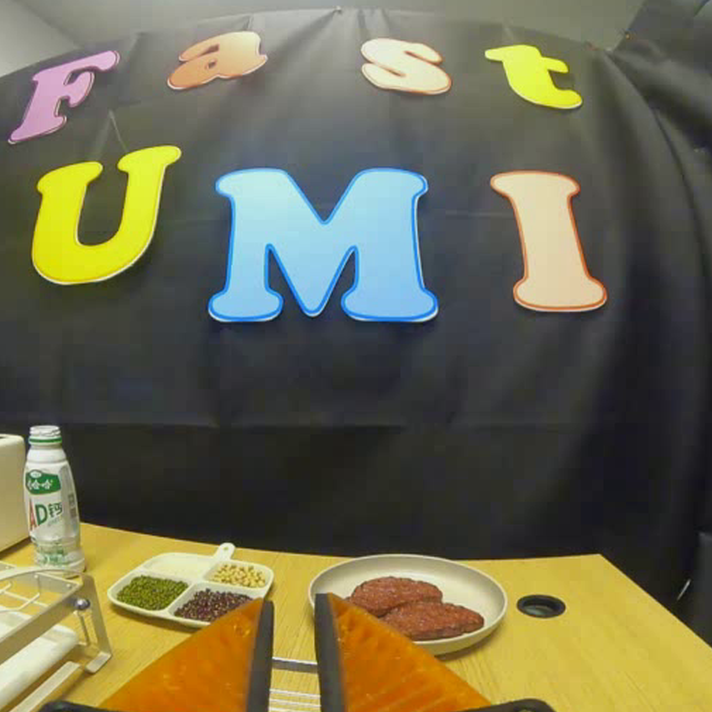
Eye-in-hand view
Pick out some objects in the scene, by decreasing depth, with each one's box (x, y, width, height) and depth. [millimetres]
- yellow letter U: [31, 145, 151, 140]; 726 mm
- blue letter M: [209, 169, 229, 152]; 692 mm
- pink letter I: [491, 171, 117, 141]; 659 mm
- white divided tray: [107, 553, 168, 76]; 526 mm
- white round plate: [309, 554, 199, 100]; 479 mm
- white plastic bottle: [24, 426, 61, 146]; 457 mm
- brown sausage: [348, 575, 95, 41]; 452 mm
- brown sausage: [383, 601, 102, 39]; 395 mm

